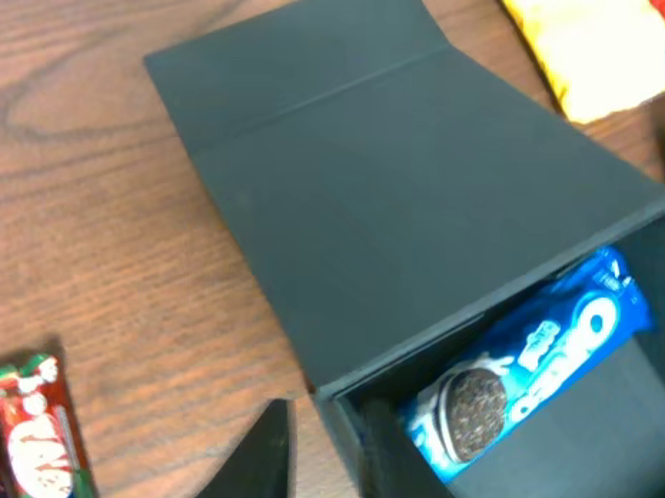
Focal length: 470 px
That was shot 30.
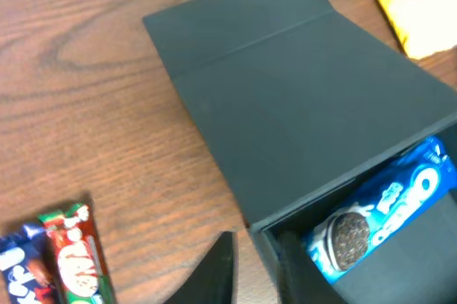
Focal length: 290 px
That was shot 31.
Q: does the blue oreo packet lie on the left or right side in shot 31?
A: right
